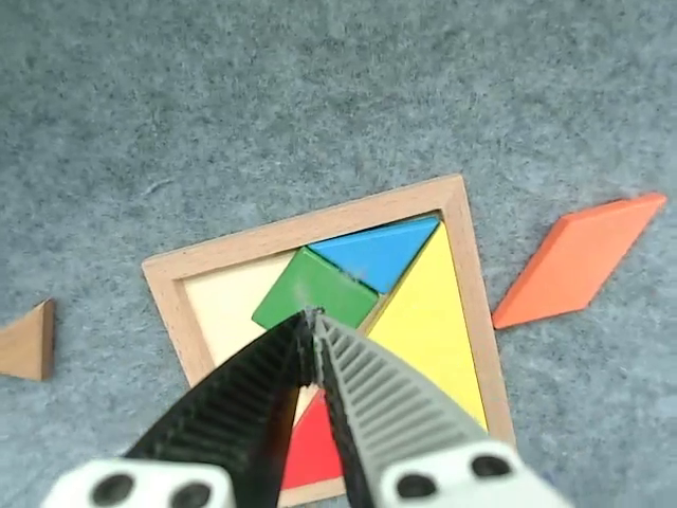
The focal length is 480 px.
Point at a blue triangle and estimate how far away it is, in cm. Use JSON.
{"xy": [377, 254], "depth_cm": 17.4}
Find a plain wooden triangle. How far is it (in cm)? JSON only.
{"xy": [26, 341], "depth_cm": 18.4}
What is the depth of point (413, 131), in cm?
17.1
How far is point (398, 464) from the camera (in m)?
0.076
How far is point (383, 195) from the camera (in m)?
0.169
